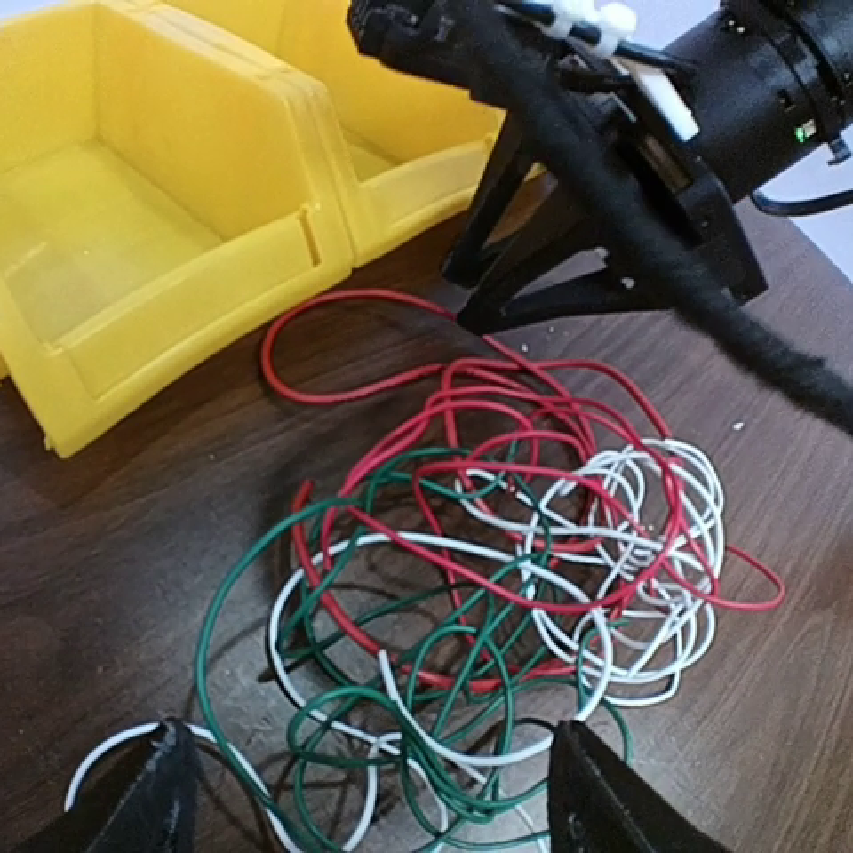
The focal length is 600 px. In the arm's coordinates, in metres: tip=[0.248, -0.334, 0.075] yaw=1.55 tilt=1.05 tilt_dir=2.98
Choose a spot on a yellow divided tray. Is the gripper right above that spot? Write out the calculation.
Yellow divided tray: at (128, 182)
Where the gripper would land: (315, 773)
Error right in the image ≈ -0.104 m
Error up in the image ≈ 0.226 m
Image right, in the arm's axes = (cos(yaw), sin(yaw)) = (cos(1.55), sin(1.55)) = (0.021, 1.000)
Image up, in the arm's axes = (-sin(yaw), cos(yaw)) = (-1.000, 0.021)
Move = error right × image right + error up × image up = -0.104 × (0.021, 1.000) + 0.226 × (-1.000, 0.021) = (-0.228, -0.099) m
New position = tip + move = (0.248, -0.334) + (-0.228, -0.099) = (0.020, -0.433) m
Length of the move = √((-0.228)² + (-0.099)²) = 0.249 m
Lined up (within 0.02 m)? 0.249 ≥ 0.02, so no
